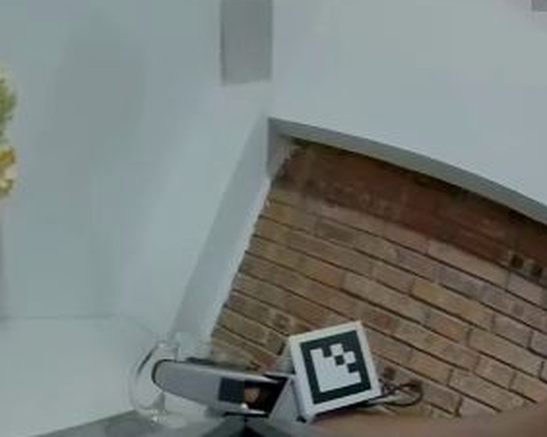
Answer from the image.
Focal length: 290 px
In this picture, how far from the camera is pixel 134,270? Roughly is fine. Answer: About 0.69 m from the camera.
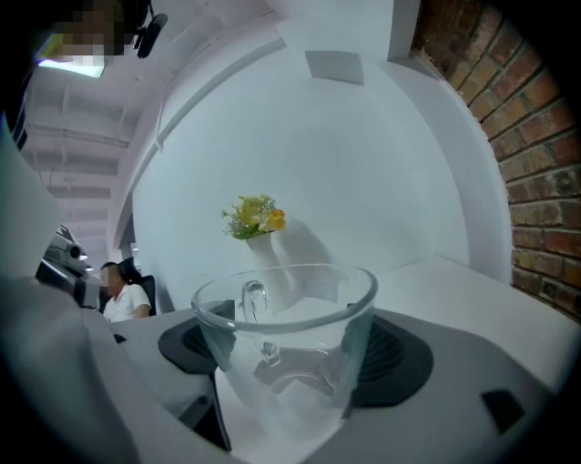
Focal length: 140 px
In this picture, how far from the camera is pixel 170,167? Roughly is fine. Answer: About 0.75 m from the camera.
